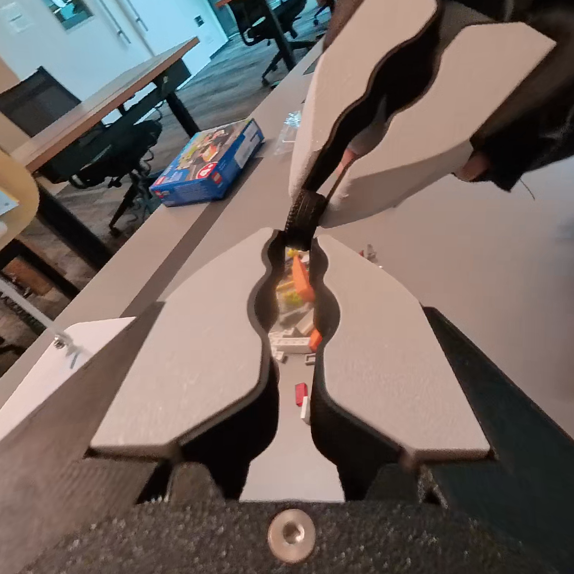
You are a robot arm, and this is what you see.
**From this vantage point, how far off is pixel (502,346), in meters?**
Estimated at 0.247 meters.

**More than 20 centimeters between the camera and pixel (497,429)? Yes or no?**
No.

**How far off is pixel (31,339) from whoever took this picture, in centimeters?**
About 221.9 centimeters from the camera.

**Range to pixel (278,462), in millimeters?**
269 millimeters or so.

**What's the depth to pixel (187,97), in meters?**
It's roughly 4.762 meters from the lens.

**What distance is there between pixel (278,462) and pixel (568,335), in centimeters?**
It's about 19.9 centimeters.

